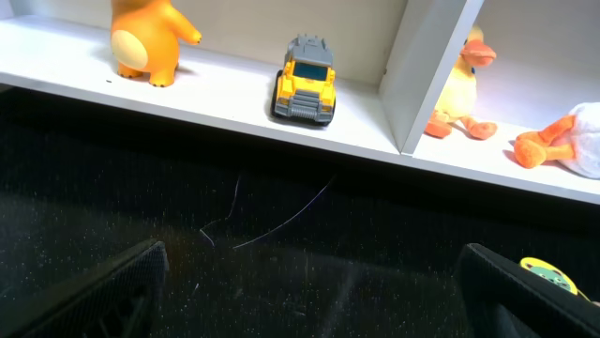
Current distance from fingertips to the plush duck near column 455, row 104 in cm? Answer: ~33.8 cm
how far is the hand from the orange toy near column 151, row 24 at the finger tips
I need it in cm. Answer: ~29.4 cm
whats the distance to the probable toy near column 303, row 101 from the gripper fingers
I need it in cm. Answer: ~21.6 cm
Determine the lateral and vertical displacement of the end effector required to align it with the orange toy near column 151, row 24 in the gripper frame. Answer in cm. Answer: left by 15.2 cm / up by 6.9 cm
